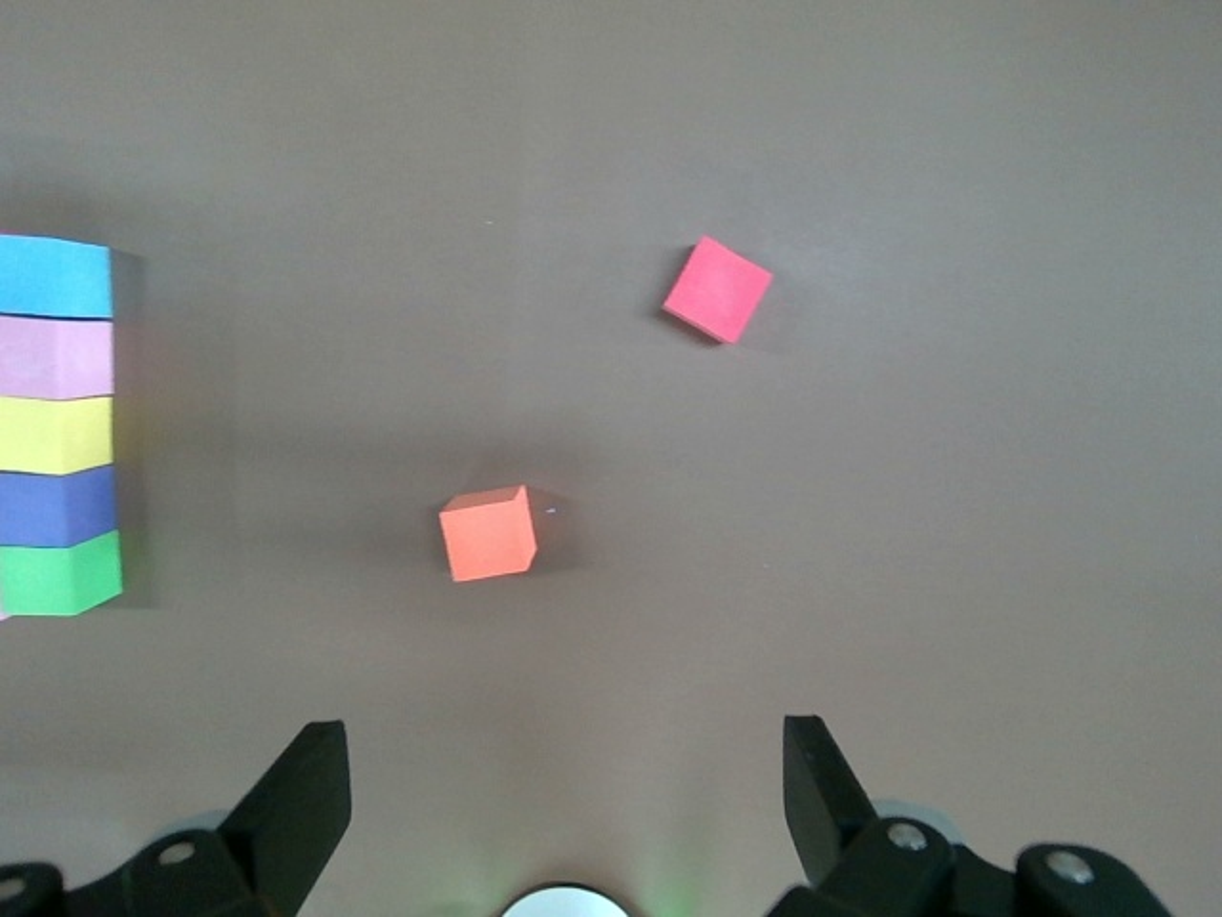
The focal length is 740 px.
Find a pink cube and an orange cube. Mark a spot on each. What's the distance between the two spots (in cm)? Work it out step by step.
Pink cube: pixel (715, 297), depth ≈ 56.2 cm
Orange cube: pixel (485, 526), depth ≈ 59.1 cm
Offset in the image plane ≈ 25.2 cm
Depth offset = 59.1 - 56.2 = 2.9 cm
Distance = sqrt(offset in the image plane^2 + depth offset^2) = sqrt(25.2^2 + 2.9^2) = 25.4 cm
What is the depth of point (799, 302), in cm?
61.6
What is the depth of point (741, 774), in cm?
68.9
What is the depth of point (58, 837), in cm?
71.2
